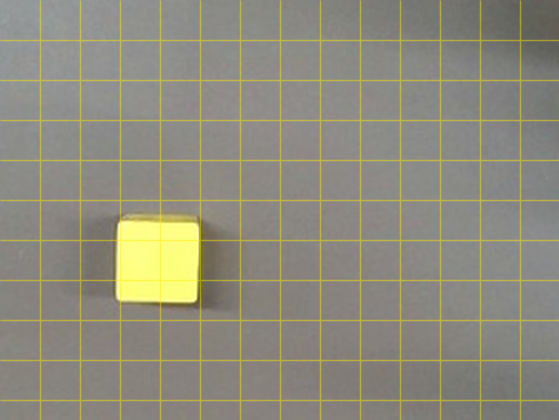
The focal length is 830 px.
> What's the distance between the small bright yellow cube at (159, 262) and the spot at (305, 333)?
11.8 centimetres.
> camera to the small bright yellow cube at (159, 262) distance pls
49.1 centimetres.
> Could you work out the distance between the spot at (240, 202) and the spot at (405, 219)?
10.7 centimetres.
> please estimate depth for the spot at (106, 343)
54.1 centimetres.
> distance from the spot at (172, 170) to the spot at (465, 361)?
23.1 centimetres.
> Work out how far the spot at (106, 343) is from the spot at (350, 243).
17.4 centimetres.
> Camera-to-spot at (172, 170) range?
53.4 centimetres.
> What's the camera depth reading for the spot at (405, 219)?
54.8 centimetres.
